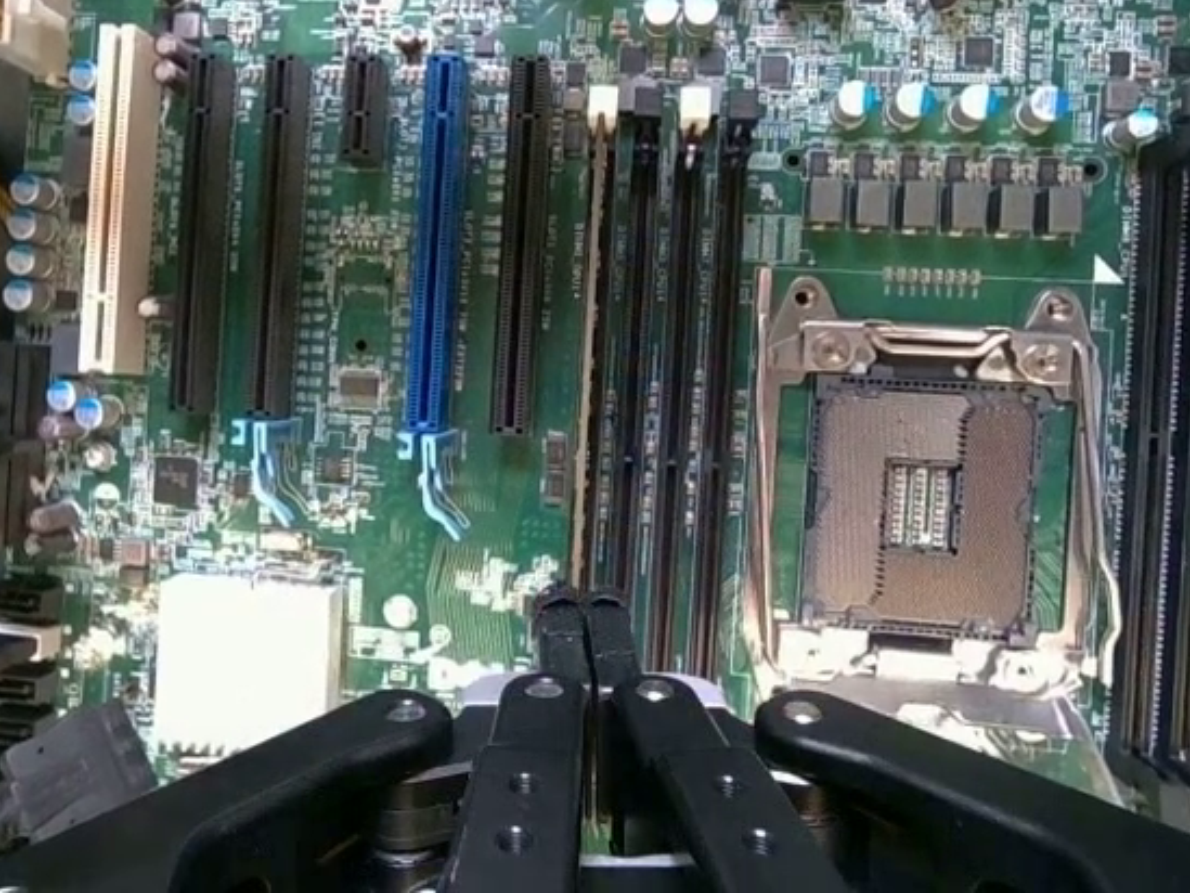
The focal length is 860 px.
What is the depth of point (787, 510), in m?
0.20
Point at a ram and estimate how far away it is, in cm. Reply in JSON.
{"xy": [590, 341], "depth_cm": 20.2}
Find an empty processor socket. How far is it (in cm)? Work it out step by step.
Position in the image: (924, 490)
Edge pixels: (914, 634), (928, 385)
Span in the image = √((928 − 914)² + (634 − 385)²) = 249 px
True span ≈ 5.7 cm
Depth = focal length × true span ÷ span in the image = 860 × 5.7 ÷ 249 = 19.7 cm
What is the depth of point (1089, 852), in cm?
7.5
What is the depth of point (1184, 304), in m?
0.19
